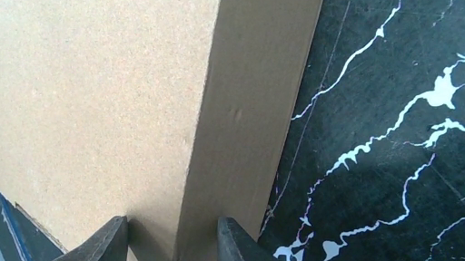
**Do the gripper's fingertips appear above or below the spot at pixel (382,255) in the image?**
Above

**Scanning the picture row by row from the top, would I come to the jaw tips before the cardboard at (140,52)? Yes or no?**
No

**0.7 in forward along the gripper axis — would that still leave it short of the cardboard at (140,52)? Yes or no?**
Yes

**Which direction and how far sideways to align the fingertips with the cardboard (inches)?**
Left by 0.4 in

